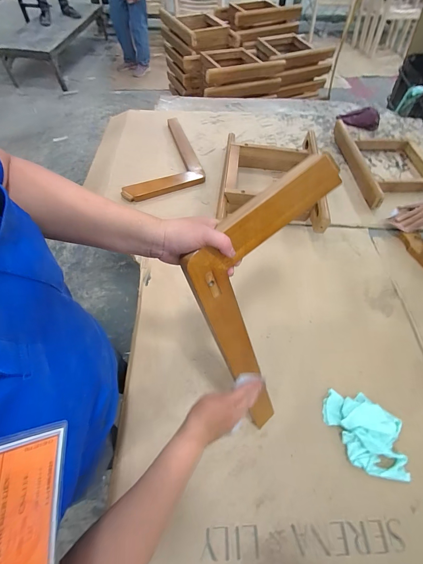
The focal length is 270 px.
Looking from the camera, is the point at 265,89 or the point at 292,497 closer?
the point at 292,497

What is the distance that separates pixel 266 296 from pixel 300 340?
146mm

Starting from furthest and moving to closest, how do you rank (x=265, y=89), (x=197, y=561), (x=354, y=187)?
(x=265, y=89), (x=354, y=187), (x=197, y=561)

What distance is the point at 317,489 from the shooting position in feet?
1.840

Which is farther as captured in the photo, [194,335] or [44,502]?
[194,335]

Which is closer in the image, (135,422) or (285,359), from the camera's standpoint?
(135,422)

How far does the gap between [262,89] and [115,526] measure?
1900mm

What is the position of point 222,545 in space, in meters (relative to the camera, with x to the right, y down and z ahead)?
(0.020, 0.476, 0.515)

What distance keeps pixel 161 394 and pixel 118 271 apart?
108.0 cm

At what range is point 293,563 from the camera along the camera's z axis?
0.502m

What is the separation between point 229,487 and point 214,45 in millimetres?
2182

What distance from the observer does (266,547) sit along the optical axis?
51.4cm

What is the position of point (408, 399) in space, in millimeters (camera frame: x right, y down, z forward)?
(457, 271, 632)

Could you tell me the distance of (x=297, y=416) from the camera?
0.620 metres

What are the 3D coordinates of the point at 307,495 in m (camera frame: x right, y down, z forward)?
(0.191, 0.422, 0.555)

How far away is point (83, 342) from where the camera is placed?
31.9 cm

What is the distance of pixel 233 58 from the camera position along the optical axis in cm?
159.8

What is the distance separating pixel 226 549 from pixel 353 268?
2.402 ft

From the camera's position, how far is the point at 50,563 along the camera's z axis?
198 millimetres

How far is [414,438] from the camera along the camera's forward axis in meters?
0.599

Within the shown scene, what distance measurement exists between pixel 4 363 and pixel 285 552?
596mm

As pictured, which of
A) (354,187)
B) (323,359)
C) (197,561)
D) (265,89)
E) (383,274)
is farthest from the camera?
(265,89)

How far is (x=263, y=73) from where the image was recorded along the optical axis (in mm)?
1450
